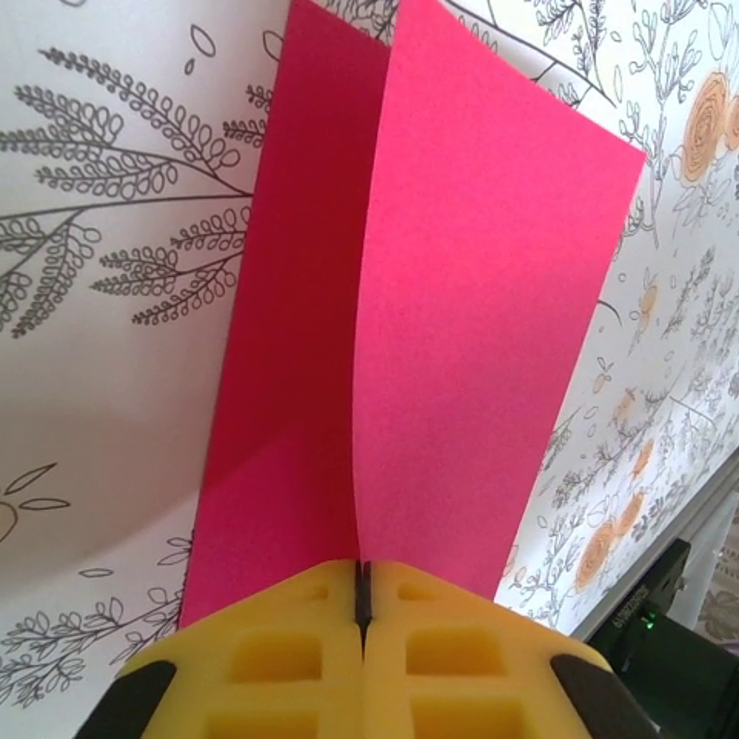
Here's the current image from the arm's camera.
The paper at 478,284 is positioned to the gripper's right.
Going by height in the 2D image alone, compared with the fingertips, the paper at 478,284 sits higher.
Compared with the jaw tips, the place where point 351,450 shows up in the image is higher.
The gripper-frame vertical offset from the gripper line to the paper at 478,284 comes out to 3.9 cm up.
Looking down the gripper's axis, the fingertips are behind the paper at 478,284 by 3.4 cm.
